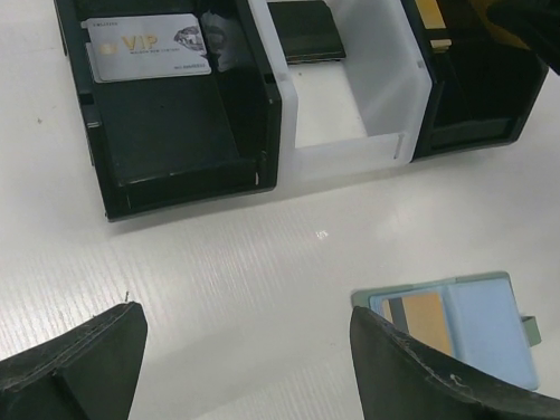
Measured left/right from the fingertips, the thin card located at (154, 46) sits 0.08 m to the left.
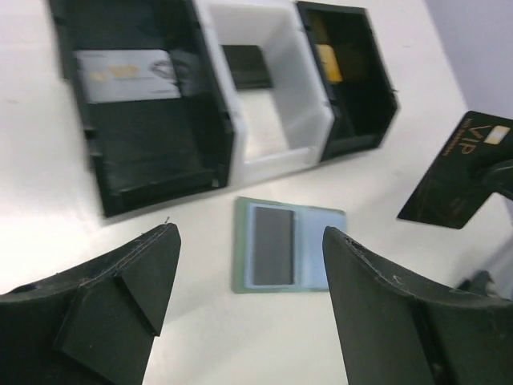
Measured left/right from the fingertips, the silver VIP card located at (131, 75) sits 0.13 m to the left.
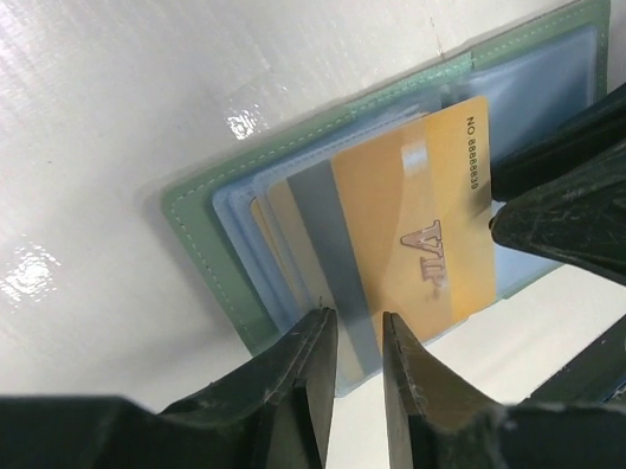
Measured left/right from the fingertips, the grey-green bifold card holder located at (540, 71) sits 0.06 m to the right.
